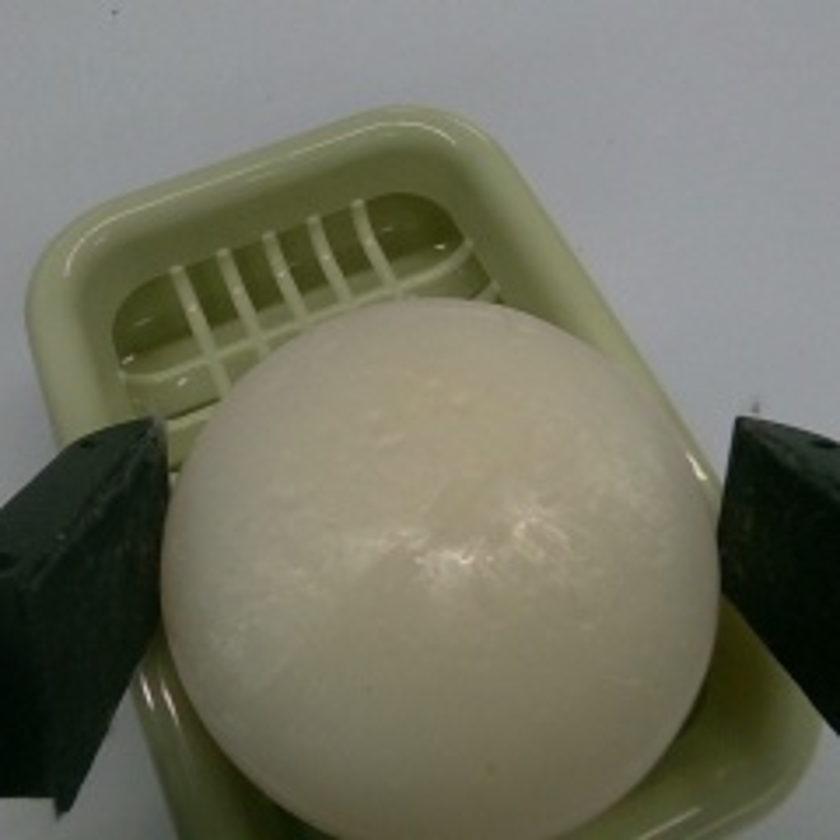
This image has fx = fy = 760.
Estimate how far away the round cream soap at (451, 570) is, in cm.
8.2
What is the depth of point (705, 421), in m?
0.144
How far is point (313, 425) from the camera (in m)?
0.084
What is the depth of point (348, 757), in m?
0.072
